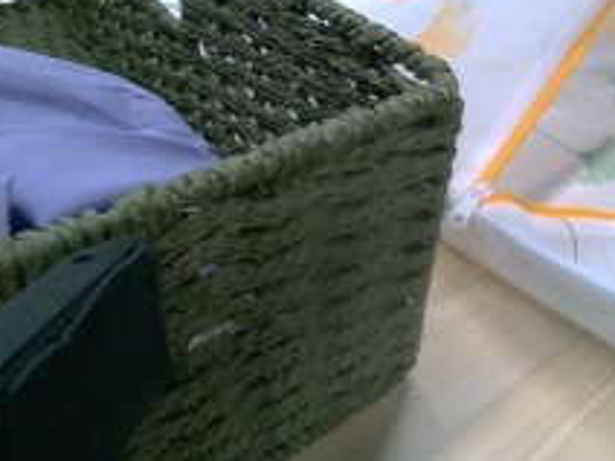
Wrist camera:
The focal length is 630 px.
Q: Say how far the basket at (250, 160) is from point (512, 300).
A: 169 millimetres.
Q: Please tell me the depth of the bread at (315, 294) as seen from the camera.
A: No bread in this image.
